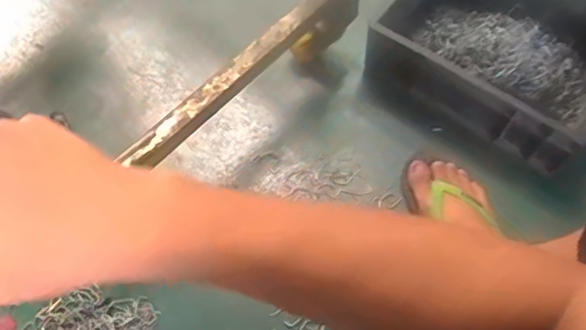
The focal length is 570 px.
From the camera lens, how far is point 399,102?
92.3 centimetres

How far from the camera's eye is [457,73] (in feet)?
2.72

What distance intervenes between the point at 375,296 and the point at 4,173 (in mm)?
190

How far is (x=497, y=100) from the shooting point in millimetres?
814

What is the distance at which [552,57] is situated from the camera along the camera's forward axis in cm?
89.2

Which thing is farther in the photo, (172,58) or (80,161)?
(172,58)

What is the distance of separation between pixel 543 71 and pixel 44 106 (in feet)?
2.55

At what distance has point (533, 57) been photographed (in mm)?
877

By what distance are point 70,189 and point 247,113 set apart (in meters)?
0.65

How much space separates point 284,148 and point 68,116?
1.153ft

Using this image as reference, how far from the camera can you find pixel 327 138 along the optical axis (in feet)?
2.93

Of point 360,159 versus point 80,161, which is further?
point 360,159

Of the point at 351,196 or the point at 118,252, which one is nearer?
the point at 118,252

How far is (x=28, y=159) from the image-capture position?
0.27 meters

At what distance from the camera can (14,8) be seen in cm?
103.4

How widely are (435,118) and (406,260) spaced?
639 mm

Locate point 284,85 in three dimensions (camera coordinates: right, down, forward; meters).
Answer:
(-0.013, -0.131, 0.937)

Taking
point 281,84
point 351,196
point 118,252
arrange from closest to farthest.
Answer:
point 118,252 → point 351,196 → point 281,84

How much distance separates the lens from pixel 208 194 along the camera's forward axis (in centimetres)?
28.3

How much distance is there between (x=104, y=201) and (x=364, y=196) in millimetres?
603

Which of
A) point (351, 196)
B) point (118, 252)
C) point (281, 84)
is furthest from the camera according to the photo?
point (281, 84)

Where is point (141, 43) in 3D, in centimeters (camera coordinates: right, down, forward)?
(-26.0, -20.7, 96.3)

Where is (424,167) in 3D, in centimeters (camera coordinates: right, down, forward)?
(18.6, 0.2, 82.1)
